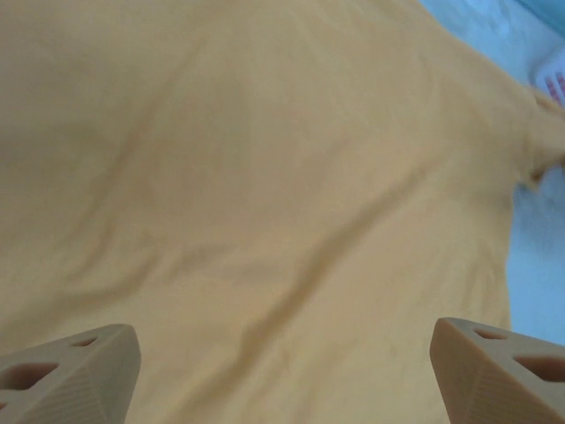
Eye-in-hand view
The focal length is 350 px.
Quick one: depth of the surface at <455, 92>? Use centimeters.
39.1 cm.

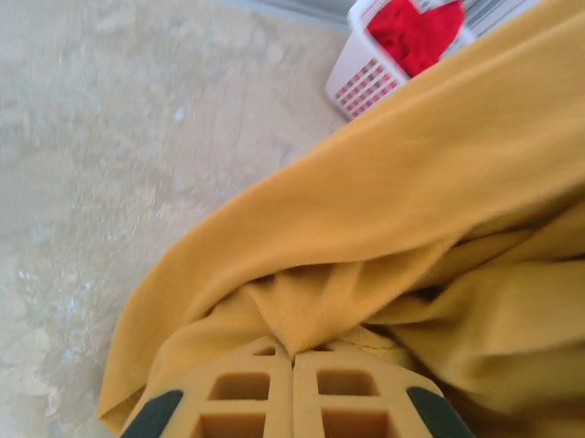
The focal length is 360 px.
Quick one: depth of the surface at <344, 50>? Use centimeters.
39.1 cm.

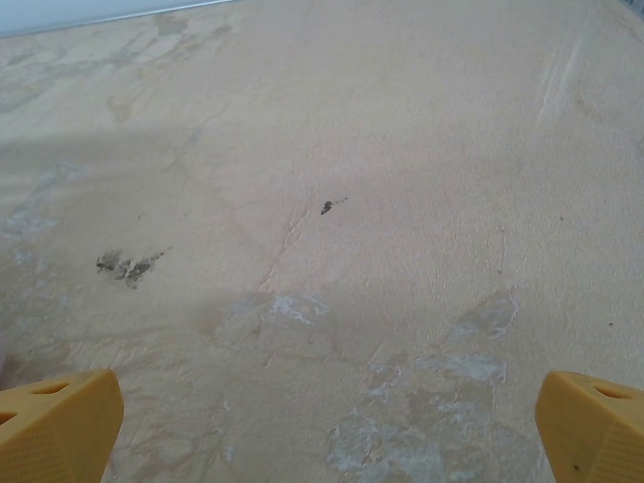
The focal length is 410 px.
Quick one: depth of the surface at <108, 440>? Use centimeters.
9.2 cm.

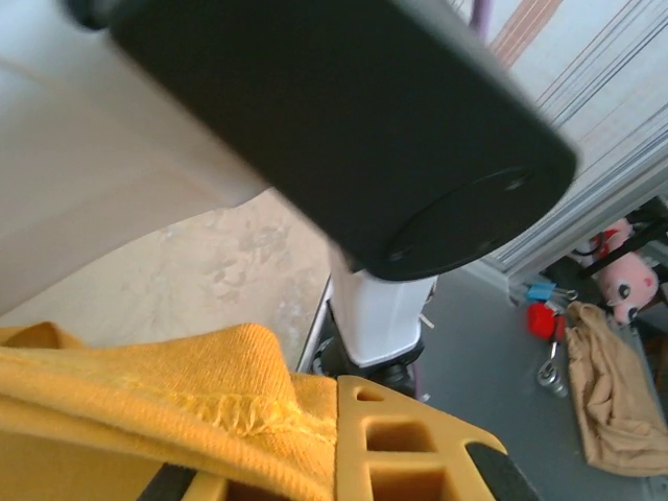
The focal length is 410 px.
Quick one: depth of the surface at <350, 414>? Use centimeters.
7.3 cm.

